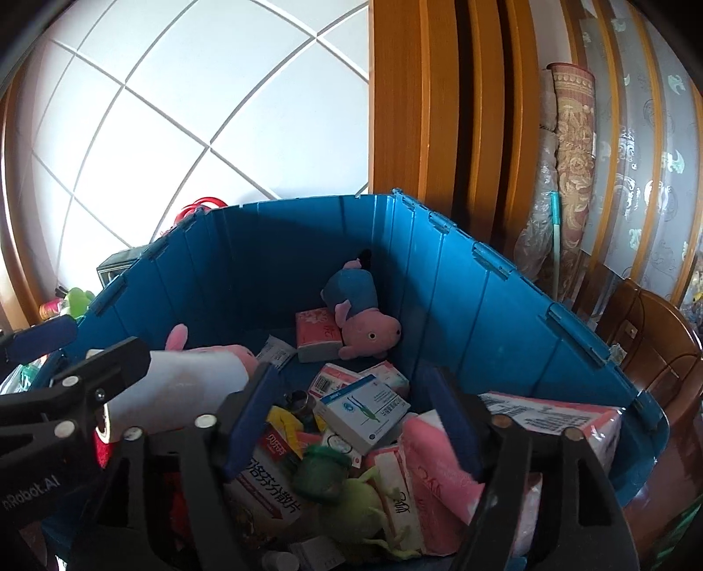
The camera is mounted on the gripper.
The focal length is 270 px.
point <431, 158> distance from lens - 562mm.
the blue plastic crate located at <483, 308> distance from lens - 246mm.
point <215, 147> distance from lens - 592mm.
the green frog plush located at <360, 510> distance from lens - 167mm.
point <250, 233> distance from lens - 510mm.
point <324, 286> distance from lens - 587mm.
